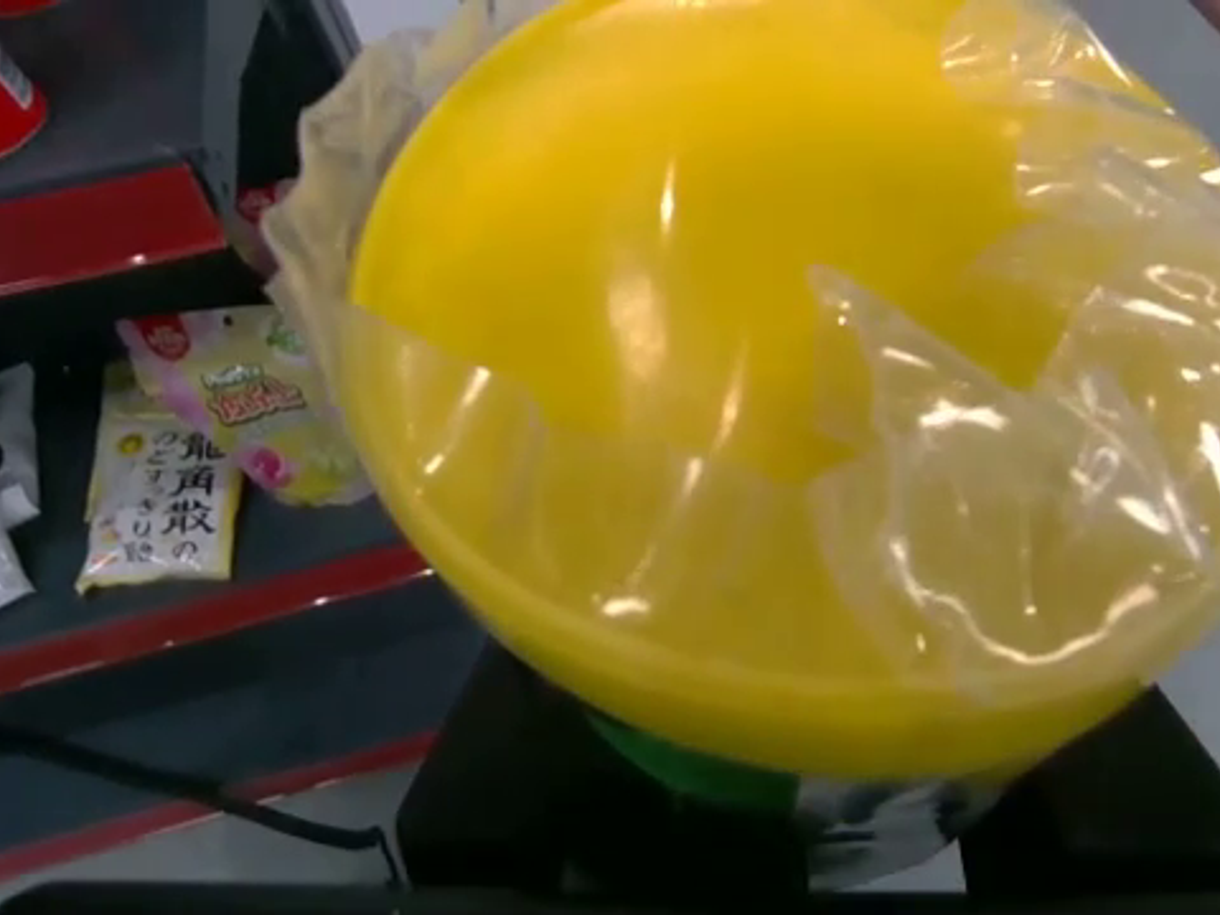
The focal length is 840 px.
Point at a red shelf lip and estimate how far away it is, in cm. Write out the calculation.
Location: (47, 240)
Endpoints: (44, 193), (63, 282)
Apparent size = sqrt((63 - 44)**2 + (282 - 193)**2) = 91 px
True size ~ 4.3 cm
Depth = focal length * true size / apparent size = 840 * 4.3 / 91 = 39.7 cm
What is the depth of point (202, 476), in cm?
76.8
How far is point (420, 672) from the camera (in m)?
1.10
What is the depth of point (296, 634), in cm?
112.0
